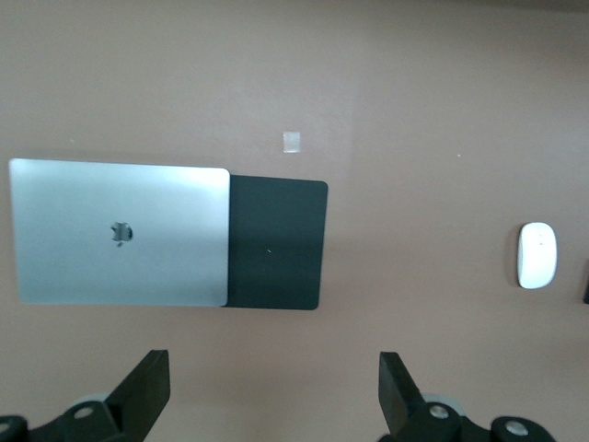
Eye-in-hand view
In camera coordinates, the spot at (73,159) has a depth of 508 mm.
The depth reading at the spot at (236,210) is 539 mm.
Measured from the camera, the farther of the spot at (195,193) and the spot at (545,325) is the spot at (545,325).
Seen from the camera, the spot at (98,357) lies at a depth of 558 mm.
